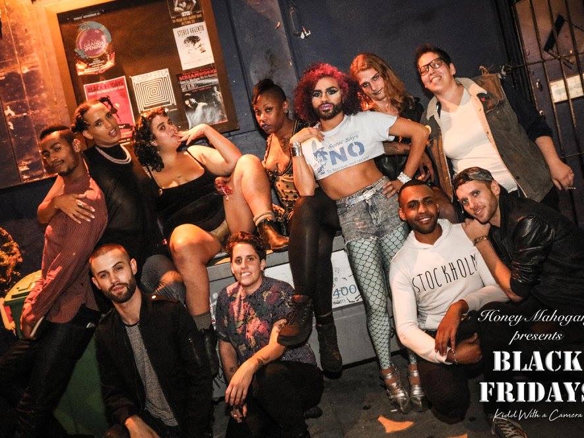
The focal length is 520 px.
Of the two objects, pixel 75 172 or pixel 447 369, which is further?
pixel 75 172

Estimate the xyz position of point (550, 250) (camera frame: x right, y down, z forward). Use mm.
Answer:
(1730, 210, 3496)

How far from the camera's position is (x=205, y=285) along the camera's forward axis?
4.40 metres

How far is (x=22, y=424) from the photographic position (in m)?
4.14

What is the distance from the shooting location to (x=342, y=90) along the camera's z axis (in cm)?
448

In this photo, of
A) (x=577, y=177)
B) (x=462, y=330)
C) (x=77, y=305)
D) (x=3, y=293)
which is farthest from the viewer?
(x=577, y=177)

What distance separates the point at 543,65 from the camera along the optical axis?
18.2 feet

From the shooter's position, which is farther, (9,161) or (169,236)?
(9,161)

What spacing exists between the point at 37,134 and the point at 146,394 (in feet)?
12.4

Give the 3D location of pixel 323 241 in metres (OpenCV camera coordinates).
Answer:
(0.25, 0.19, 4.26)

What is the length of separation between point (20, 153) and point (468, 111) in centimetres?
494

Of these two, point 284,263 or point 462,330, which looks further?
point 284,263

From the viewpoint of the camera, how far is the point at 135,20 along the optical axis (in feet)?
19.7

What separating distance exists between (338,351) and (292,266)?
2.59ft

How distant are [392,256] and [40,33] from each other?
4825 millimetres

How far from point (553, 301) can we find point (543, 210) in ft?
2.03

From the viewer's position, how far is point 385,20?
6.22m

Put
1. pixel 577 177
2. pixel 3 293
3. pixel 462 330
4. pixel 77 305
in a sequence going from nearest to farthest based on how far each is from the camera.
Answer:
1. pixel 462 330
2. pixel 77 305
3. pixel 3 293
4. pixel 577 177

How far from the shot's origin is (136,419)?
341 cm

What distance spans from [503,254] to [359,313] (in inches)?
56.4

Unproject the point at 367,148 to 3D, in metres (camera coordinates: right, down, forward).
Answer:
(0.63, -0.59, 4.32)

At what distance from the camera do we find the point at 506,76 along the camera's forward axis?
6.27 metres

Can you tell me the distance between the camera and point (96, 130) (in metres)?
4.63
